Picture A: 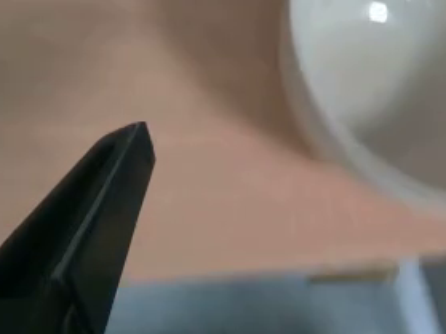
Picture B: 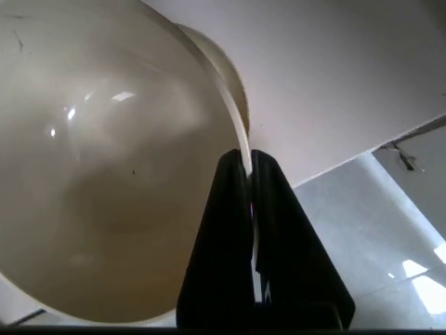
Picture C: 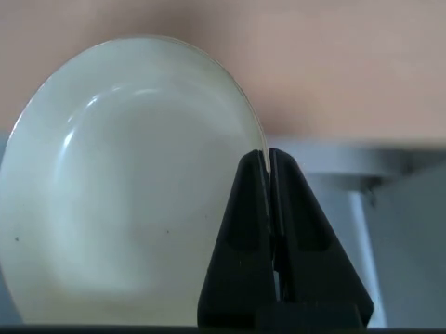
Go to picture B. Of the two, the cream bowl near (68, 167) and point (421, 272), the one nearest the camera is the cream bowl near (68, 167).
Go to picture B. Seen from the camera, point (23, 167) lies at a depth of 17.8 centimetres.
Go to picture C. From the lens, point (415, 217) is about 51.3 centimetres away.
